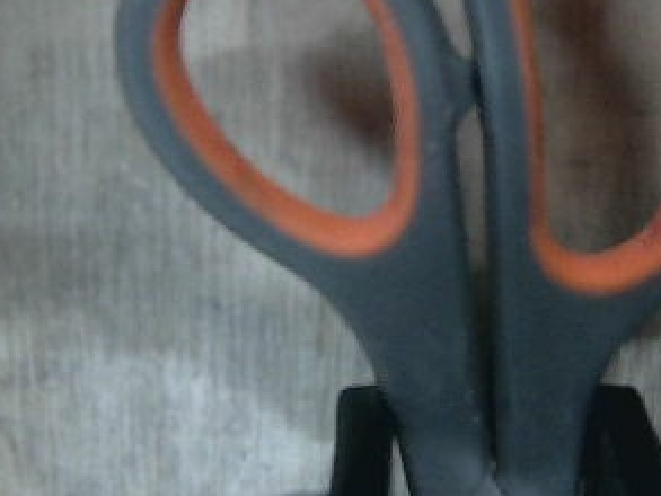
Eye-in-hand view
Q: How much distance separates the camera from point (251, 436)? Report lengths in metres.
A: 0.131 metres
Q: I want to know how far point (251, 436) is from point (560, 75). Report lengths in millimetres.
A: 67 millimetres
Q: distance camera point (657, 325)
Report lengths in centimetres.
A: 15.8 centimetres
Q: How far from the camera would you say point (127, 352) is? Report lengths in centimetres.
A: 16.9 centimetres
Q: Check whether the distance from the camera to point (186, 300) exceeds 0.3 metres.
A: no
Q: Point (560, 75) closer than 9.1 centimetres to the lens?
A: no
